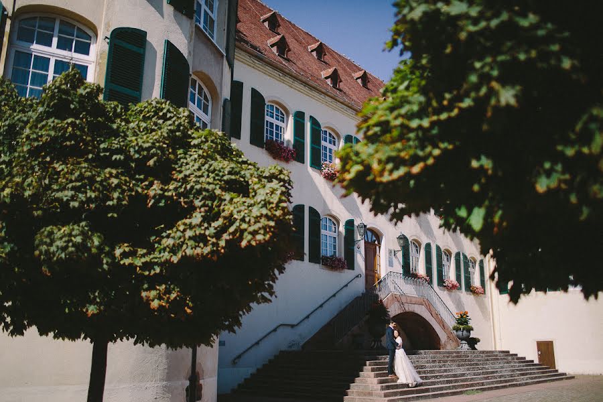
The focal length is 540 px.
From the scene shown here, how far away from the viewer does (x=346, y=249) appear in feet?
58.9

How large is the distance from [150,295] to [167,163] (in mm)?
1583

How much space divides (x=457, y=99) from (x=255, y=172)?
3187 mm

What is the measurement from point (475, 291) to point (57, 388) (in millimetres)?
20392

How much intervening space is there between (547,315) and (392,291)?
942cm

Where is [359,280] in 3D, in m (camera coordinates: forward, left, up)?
(18.39, -1.96, -2.69)

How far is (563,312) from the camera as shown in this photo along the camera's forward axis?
76.3 feet

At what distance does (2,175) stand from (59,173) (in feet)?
2.34

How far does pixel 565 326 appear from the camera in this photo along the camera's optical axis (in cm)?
2314

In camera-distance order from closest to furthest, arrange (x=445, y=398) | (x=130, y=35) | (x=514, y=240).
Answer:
(x=514, y=240), (x=130, y=35), (x=445, y=398)

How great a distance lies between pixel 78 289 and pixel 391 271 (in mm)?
14371

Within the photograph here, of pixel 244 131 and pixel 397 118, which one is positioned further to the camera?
pixel 244 131

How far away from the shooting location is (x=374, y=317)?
15859mm

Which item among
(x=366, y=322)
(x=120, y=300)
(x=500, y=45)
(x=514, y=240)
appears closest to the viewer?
(x=500, y=45)

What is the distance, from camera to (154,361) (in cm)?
887

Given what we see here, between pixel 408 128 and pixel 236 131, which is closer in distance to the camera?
pixel 408 128

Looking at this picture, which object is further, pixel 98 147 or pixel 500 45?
pixel 98 147

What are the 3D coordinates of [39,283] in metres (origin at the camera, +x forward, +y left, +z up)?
(5.84, 2.81, -0.89)

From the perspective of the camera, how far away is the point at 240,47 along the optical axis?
51.2 ft

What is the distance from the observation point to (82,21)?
31.7 ft

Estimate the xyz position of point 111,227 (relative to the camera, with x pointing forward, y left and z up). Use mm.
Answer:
(6148, 2149, -299)

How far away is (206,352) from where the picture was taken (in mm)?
10258

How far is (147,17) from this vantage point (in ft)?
33.2
